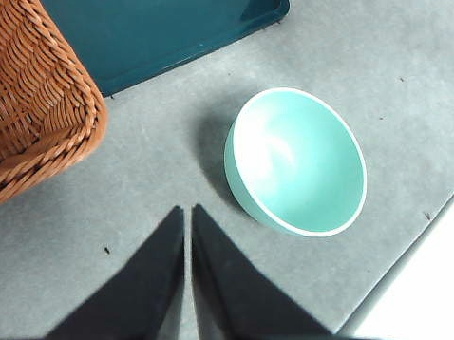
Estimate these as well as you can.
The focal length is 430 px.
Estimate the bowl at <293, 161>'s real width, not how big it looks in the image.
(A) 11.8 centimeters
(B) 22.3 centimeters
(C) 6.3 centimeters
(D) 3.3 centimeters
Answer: (A)
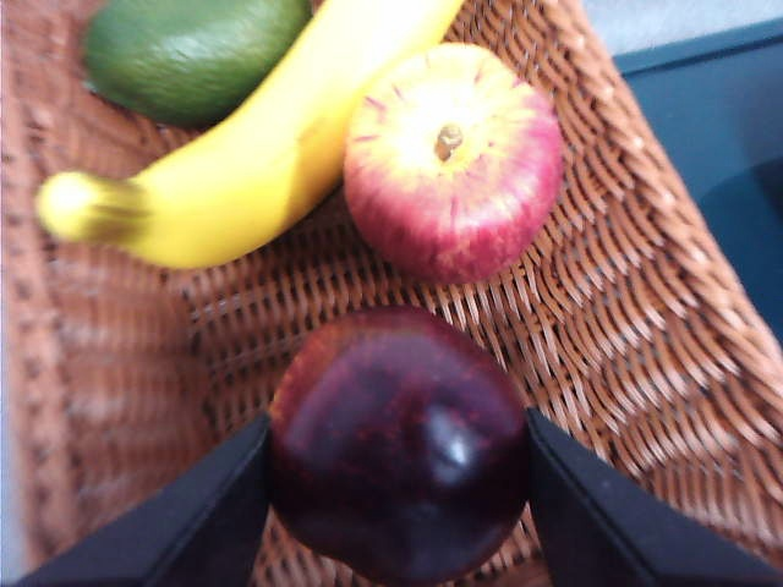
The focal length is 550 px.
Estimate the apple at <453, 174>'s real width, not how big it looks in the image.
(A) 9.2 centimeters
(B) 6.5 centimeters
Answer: (B)
